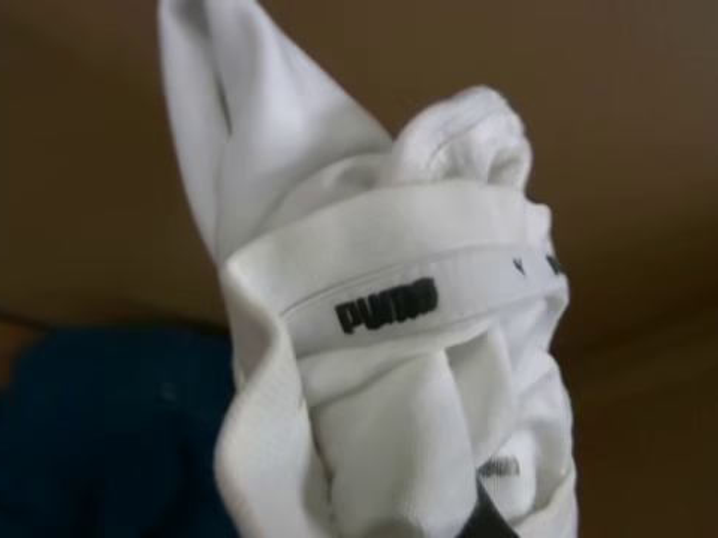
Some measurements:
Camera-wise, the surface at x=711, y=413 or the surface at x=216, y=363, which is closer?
The surface at x=216, y=363
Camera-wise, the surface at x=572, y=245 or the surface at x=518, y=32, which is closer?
The surface at x=518, y=32
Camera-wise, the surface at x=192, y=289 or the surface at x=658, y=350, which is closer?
The surface at x=192, y=289
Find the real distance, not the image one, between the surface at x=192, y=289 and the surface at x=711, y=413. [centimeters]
Approximately 48.4 cm
